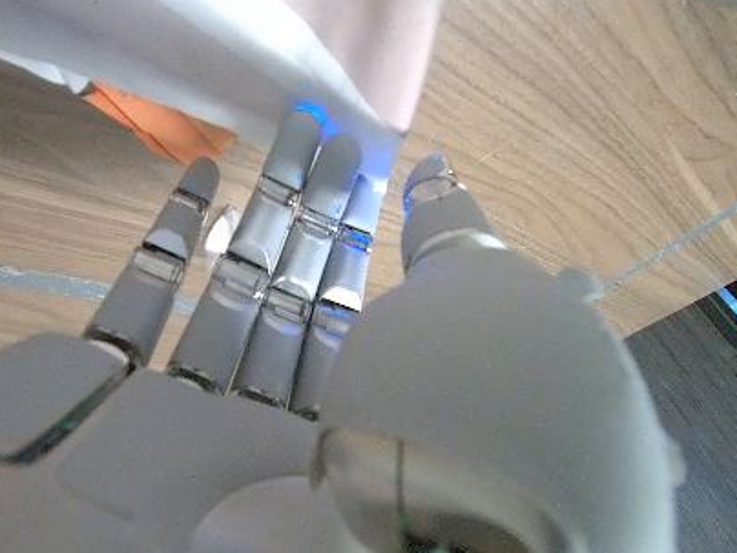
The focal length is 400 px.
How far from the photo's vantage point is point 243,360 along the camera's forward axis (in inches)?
4.00

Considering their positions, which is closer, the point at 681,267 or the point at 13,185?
the point at 13,185

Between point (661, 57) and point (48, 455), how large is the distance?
1.060ft

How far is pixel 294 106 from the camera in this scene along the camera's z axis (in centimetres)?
14.7

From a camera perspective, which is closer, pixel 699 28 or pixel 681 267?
pixel 699 28

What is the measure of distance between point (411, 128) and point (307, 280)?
0.466ft

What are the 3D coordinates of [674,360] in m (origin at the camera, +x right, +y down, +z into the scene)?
(1.160, 0.314, 1.839)

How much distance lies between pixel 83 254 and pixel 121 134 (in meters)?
0.081

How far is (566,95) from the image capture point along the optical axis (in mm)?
260

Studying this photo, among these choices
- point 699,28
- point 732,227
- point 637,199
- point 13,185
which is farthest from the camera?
point 732,227

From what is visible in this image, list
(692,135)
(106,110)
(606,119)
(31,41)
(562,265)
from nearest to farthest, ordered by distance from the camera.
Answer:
1. (31,41)
2. (106,110)
3. (606,119)
4. (692,135)
5. (562,265)

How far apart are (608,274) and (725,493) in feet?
5.348

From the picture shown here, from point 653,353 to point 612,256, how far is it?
1.710 metres

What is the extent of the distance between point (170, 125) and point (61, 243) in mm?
107

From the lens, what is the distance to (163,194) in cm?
20.0

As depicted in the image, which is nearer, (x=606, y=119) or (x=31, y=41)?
(x=31, y=41)

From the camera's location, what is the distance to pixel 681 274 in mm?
549

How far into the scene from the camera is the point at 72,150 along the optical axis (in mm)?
165

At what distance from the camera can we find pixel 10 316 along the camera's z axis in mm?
220

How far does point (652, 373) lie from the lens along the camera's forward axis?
185.7 cm

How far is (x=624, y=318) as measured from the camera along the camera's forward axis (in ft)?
2.020

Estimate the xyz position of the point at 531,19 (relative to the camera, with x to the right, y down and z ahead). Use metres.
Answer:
(0.072, -0.109, 0.214)

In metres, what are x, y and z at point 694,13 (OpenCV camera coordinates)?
(0.159, -0.122, 0.251)
